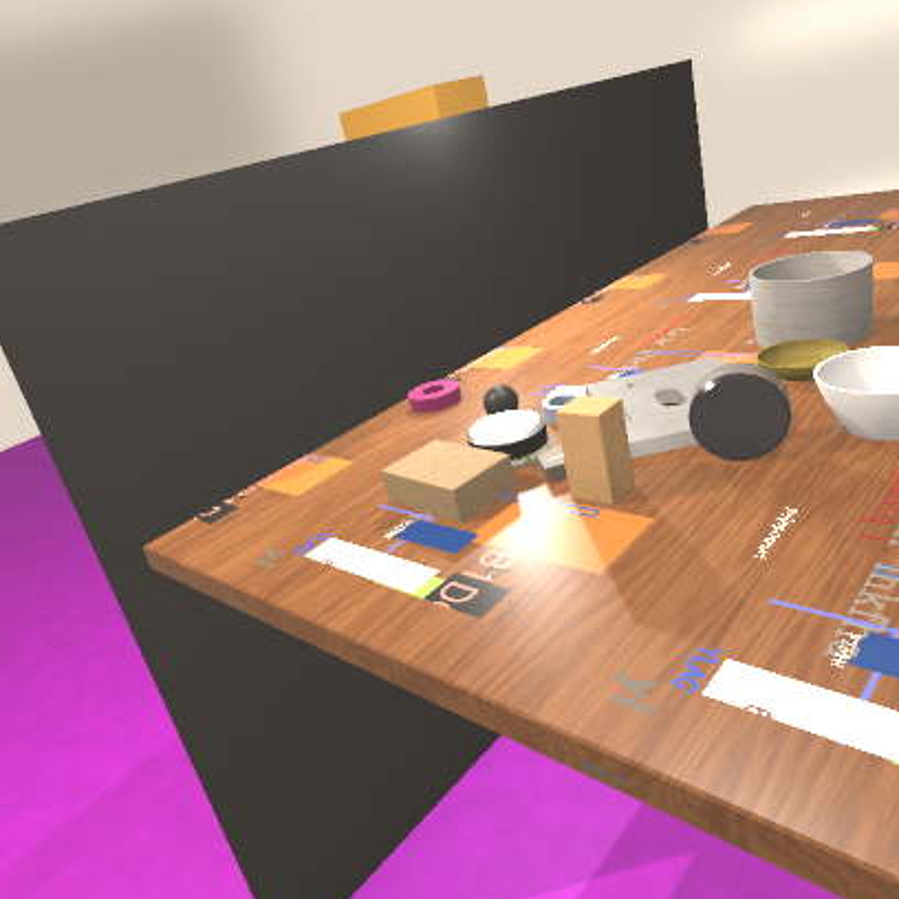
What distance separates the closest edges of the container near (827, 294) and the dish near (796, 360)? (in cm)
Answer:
1.7 cm
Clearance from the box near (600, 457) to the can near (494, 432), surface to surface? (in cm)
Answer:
8.0 cm
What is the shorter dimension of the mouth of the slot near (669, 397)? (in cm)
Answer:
2.7 cm
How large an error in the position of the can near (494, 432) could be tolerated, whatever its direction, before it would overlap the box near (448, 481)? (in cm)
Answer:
1.3 cm
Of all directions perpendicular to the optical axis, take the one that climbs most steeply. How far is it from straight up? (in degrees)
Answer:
22 deg
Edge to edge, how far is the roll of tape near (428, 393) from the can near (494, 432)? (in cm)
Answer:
15.9 cm
